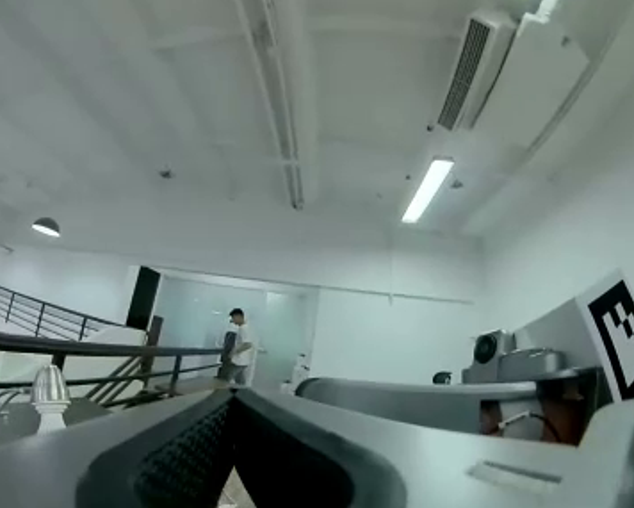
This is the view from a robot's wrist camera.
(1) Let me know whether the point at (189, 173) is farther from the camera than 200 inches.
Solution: no
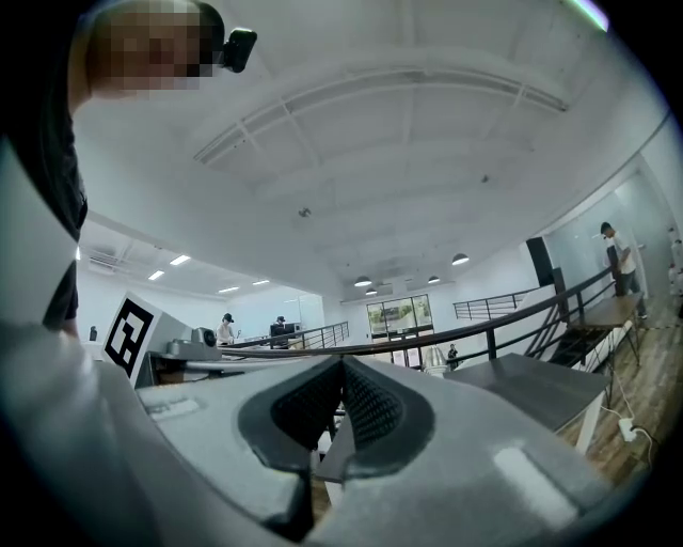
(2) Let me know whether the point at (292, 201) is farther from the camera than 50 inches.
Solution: yes
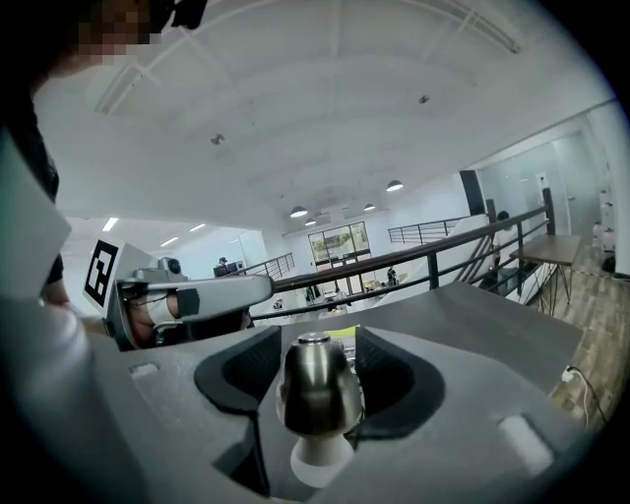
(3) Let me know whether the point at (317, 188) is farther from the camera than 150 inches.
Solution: yes
